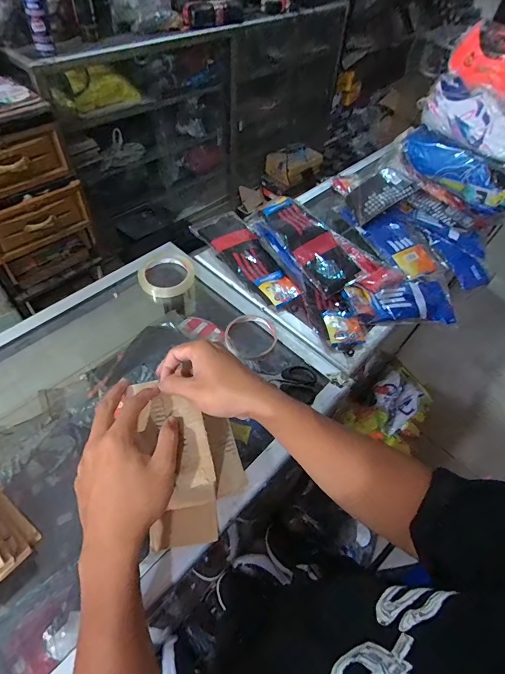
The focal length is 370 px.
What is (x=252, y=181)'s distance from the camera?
259.6cm

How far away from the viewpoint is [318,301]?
0.66m

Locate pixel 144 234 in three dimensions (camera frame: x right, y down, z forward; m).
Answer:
(-0.551, -0.526, 1.871)

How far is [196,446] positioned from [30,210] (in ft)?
4.57

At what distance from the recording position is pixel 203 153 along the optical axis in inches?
83.80

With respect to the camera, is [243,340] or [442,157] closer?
[243,340]

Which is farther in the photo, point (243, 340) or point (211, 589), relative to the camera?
point (211, 589)

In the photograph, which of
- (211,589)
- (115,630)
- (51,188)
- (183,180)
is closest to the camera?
(115,630)

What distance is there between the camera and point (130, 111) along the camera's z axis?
1.67 meters

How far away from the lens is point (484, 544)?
1.292 ft

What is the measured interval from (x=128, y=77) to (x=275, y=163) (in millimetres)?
1081

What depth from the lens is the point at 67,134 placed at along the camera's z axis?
151.7 centimetres

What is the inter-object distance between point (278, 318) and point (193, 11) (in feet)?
5.63

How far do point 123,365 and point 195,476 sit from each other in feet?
1.09

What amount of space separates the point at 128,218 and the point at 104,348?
69.5 centimetres

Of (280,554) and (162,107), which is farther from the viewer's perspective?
(162,107)

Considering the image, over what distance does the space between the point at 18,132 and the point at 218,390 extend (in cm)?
134.5

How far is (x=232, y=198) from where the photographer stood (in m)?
2.41

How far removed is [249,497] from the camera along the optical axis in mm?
449

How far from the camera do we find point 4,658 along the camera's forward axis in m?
0.47

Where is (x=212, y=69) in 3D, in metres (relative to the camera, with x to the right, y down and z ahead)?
(-0.199, -1.327, 1.817)

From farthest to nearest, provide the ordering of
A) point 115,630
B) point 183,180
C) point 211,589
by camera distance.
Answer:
point 183,180
point 211,589
point 115,630

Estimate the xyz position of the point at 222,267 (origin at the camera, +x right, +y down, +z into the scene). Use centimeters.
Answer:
(-5.7, -13.4, 70.4)
